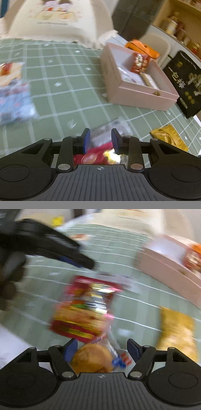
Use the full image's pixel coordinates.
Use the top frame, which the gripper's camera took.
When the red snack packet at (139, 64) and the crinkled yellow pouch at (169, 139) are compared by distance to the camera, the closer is the crinkled yellow pouch.
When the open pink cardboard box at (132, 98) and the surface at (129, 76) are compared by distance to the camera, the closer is the open pink cardboard box at (132, 98).
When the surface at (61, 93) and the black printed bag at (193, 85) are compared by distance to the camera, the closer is the surface at (61, 93).
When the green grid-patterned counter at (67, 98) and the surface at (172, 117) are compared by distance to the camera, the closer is the green grid-patterned counter at (67, 98).
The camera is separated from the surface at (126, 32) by 152.0 cm.
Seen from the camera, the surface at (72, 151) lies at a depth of 7.6 cm.
